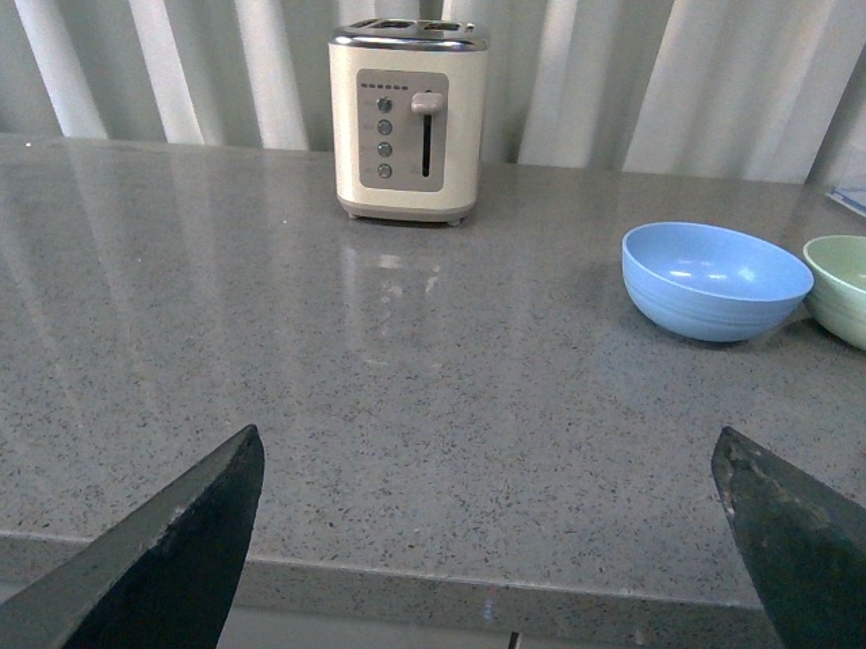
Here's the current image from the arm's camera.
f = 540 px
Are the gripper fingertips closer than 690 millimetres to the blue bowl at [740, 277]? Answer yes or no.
yes
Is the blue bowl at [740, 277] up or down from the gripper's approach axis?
down
